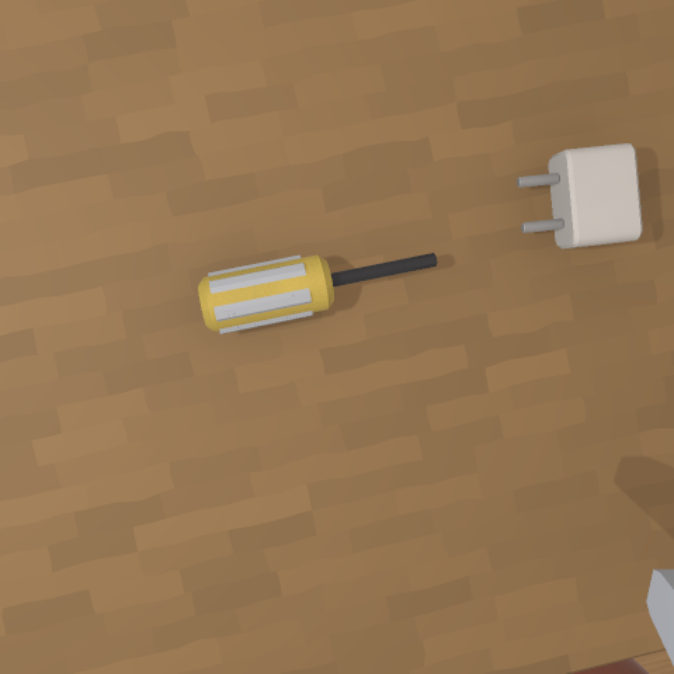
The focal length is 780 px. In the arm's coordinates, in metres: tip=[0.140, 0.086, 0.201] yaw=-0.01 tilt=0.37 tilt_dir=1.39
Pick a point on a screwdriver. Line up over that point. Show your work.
Screwdriver: pixel (284, 289)
Going straight down, the gripper lands at: (265, 389)
Error right in the image ≈ 0.008 m
Error up in the image ≈ 0.042 m
Image right, in the arm's axes = (cos(yaw), sin(yaw)) = (cos(-0.01), sin(-0.01)) = (1.000, -0.010)
Image up, in the arm's axes = (-sin(yaw), cos(yaw)) = (0.010, 1.000)
Move = error right · image right + error up · image up = 0.008 · (1.000, -0.010) + 0.042 · (0.010, 1.000) = (0.008, 0.042) m
New position = tip + move = (0.140, 0.086) + (0.008, 0.042) = (0.148, 0.128) m
Length of the move = √(0.008² + 0.042²) = 0.043 m
Lined up to begin with (within 0.02 m)? 0.043 ≥ 0.02, so no
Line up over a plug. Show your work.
Plug: pixel (591, 197)
Going straight down, the gripper lands at: (265, 389)
Error right in the image ≈ 0.133 m
Error up in the image ≈ 0.078 m
Image right, in the arm's axes = (cos(yaw), sin(yaw)) = (cos(-0.01), sin(-0.01)) = (1.000, -0.010)
Image up, in the arm's axes = (-sin(yaw), cos(yaw)) = (0.010, 1.000)
Move = error right · image right + error up · image up = 0.133 · (1.000, -0.010) + 0.078 · (0.010, 1.000) = (0.134, 0.077) m
New position = tip + move = (0.140, 0.086) + (0.134, 0.077) = (0.274, 0.163) m
Length of the move = √(0.134² + 0.077²) = 0.155 m
Lined up to begin with (within 0.02 m)? 0.155 ≥ 0.02, so no
